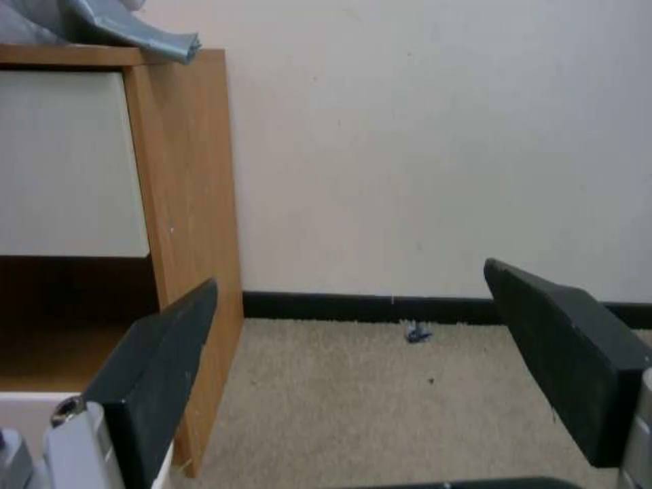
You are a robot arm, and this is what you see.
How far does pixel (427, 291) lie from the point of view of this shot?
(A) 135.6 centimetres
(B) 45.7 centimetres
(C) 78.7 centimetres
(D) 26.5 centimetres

C

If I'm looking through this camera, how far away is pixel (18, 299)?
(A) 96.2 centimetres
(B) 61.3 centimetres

B

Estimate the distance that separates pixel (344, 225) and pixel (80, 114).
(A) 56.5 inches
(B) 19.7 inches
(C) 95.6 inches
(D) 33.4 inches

B

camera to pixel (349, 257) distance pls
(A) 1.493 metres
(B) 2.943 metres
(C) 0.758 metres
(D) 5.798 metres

C

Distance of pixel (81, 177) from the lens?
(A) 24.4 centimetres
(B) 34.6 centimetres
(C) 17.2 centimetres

B

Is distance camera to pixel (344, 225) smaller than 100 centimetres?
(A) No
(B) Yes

B

